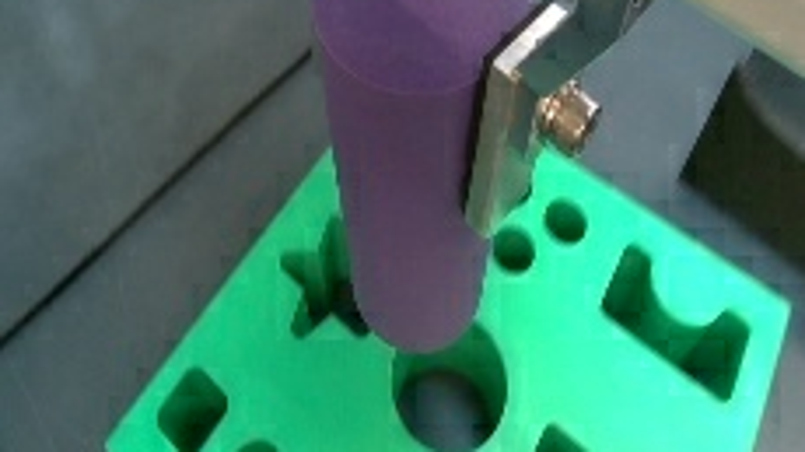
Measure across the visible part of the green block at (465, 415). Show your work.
Physical size ≈ 28.2 cm
Edges: (127, 415), (761, 415)
Apparent size = 761 - 127 = 634 px
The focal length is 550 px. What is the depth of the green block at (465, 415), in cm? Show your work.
Distance = focal length × physical size / apparent size = 550 × 28.2 / 634 = 24.5 cm
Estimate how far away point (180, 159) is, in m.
0.37
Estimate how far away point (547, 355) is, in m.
0.25
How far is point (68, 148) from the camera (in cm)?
33.2
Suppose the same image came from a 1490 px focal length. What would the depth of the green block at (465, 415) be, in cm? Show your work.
Distance = focal length × physical size / apparent size = 1490 × 28.2 / 634 = 66.3 cm
